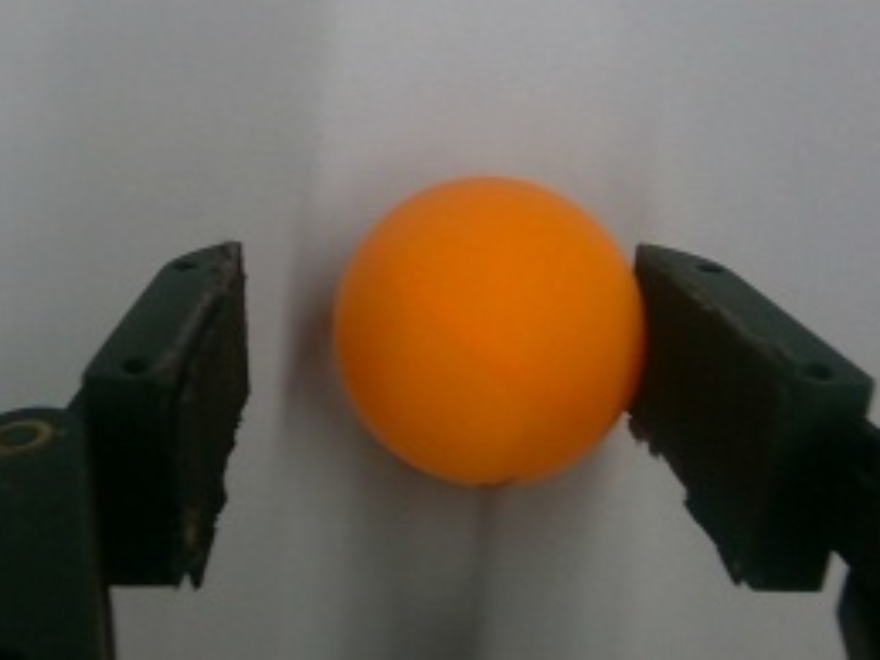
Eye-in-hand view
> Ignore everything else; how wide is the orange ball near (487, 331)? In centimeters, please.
3.9
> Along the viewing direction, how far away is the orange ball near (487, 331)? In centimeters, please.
8.6
